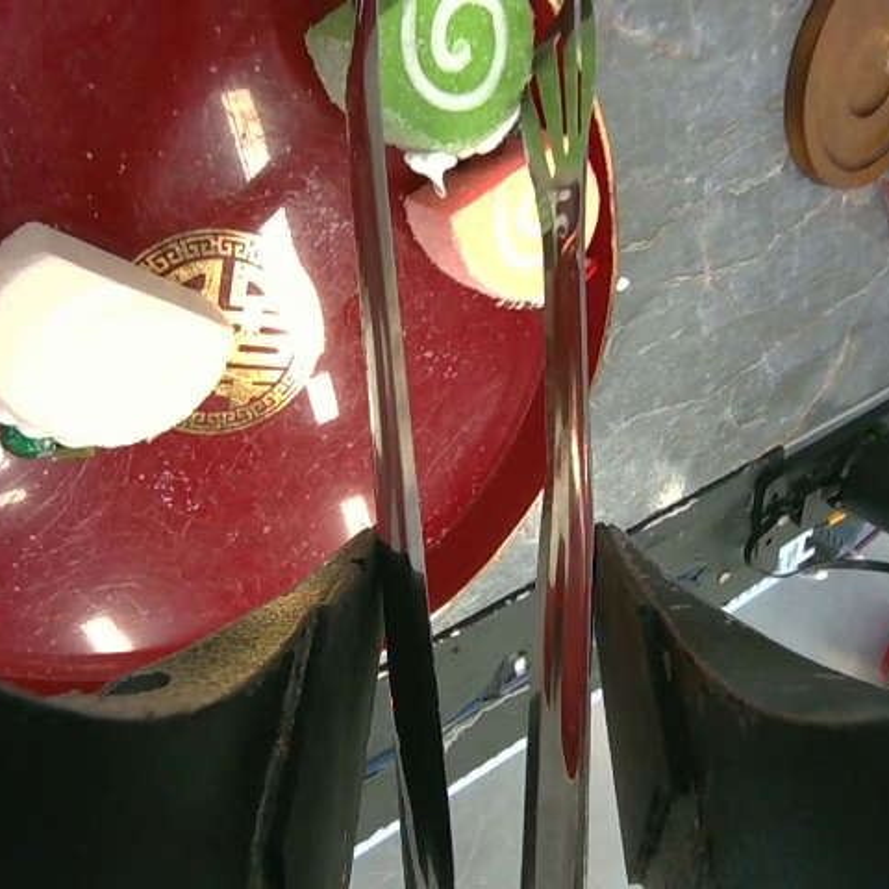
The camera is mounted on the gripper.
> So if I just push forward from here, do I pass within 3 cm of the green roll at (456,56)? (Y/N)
N
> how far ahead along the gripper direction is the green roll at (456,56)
Roughly 13.4 cm
